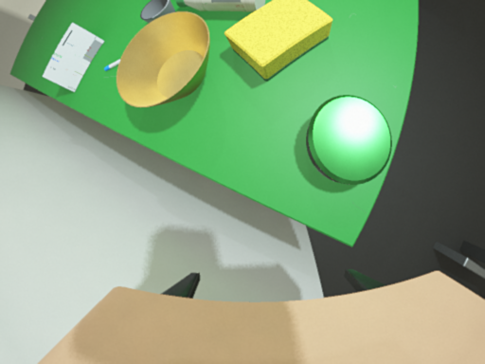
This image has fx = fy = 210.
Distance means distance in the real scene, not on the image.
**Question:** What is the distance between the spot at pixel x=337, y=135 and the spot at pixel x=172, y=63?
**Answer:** Approx. 0.225 m.

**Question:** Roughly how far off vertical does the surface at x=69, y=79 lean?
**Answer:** Approx. 28°.

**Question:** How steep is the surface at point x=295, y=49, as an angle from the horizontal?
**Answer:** Approx. 89°.

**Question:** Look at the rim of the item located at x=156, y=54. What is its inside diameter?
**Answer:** Approx. 0.123 m.

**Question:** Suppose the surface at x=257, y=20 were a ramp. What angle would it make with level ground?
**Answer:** Approx. 0°.

